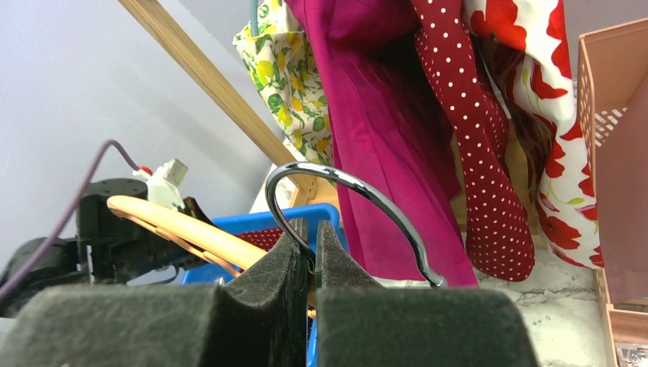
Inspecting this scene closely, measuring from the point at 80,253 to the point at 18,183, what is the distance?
376 mm

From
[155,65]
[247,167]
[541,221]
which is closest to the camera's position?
[541,221]

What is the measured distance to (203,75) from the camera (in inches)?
23.09

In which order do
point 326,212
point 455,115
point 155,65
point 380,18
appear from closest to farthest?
point 455,115, point 380,18, point 326,212, point 155,65

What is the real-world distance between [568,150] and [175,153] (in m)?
0.806

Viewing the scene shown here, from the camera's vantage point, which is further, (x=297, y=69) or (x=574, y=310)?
(x=574, y=310)

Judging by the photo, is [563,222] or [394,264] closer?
[563,222]

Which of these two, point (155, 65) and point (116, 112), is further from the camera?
point (155, 65)

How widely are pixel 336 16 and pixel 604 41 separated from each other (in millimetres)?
304

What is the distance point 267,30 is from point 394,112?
201 millimetres

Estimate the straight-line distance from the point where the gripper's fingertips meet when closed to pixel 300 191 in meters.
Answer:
0.674

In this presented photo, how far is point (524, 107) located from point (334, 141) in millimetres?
179

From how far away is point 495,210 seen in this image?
12.60 inches

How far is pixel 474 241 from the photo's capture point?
37.9 centimetres

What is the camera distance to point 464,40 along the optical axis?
244mm

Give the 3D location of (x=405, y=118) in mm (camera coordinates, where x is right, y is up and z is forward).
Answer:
(90, 76, 376)

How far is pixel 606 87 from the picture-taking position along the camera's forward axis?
1.346 ft

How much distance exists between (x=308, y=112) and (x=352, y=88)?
0.102 meters

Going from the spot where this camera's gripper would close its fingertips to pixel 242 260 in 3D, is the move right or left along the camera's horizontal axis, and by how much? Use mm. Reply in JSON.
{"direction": "left", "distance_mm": 32}

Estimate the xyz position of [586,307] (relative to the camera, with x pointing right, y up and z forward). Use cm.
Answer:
(36.5, -17.1, 45.8)

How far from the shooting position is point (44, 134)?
62.2 centimetres

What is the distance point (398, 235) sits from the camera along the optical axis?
35.7 cm

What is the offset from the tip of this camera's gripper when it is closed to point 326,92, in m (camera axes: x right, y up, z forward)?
(0.006, 0.106, 0.163)

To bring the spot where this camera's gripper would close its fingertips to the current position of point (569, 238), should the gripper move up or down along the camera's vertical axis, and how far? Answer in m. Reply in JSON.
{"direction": "down", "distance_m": 0.037}

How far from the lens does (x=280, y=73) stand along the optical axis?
37.2 cm

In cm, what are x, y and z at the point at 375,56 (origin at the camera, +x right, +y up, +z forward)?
(5.7, 14.8, 37.9)

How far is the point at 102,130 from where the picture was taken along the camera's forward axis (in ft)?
2.284
